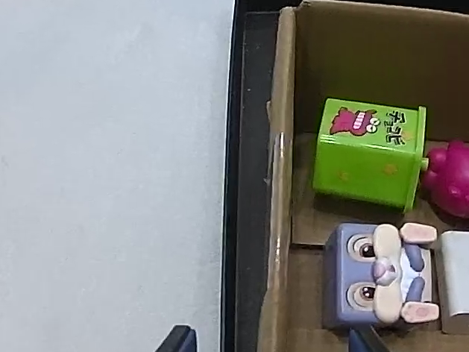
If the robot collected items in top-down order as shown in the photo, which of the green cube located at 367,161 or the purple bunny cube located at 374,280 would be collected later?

the purple bunny cube

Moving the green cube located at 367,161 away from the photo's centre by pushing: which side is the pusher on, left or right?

left

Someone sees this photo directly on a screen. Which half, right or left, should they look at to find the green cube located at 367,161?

right

